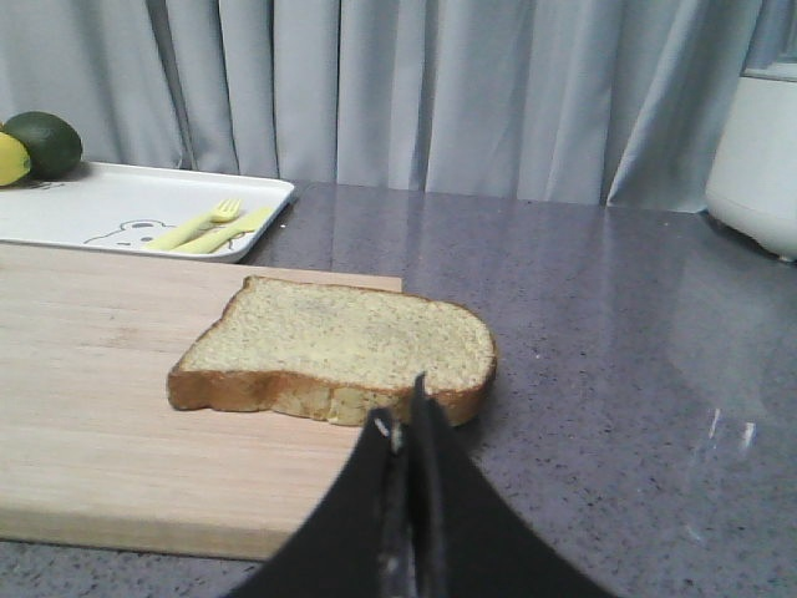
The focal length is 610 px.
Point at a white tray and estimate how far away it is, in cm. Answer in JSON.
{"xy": [106, 206], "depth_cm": 58.1}
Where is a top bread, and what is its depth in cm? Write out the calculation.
Position in the image: (319, 351)
Opposite edges: (197, 340), (493, 369)
Size in pixels = sqrt((493 - 197)^2 + (369 - 340)^2) = 297 px
True size ≈ 13.9 cm
Distance = focal length * true size / size in pixels = 610 * 13.9 / 297 = 28.5 cm
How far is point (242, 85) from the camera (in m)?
0.728
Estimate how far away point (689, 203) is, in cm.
76.0
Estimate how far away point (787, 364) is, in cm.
39.2
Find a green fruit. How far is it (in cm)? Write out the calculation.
Position in the image: (54, 143)
Opposite edges: (27, 153), (69, 126)
Size in pixels = sqrt((69 - 27)^2 + (153 - 126)^2) = 50 px
True size ≈ 5.1 cm
Distance = focal length * true size / size in pixels = 610 * 5.1 / 50 = 62.2 cm
